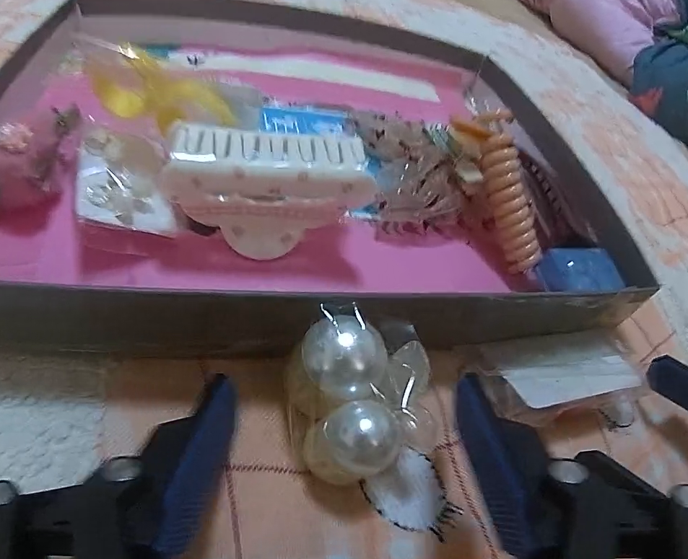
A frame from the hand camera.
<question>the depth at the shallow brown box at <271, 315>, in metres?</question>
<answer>Estimated at 0.12 metres.</answer>
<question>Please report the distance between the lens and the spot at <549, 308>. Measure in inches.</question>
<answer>Its depth is about 6 inches.</answer>
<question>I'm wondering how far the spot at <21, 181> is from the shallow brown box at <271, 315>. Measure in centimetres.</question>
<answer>About 11 centimetres, straight-line.</answer>
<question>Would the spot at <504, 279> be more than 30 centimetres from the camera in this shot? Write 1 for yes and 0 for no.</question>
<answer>0</answer>
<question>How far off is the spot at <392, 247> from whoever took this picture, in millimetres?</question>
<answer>It's roughly 188 millimetres from the lens.</answer>
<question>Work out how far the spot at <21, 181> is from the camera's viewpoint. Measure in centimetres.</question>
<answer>I'd estimate 13 centimetres.</answer>
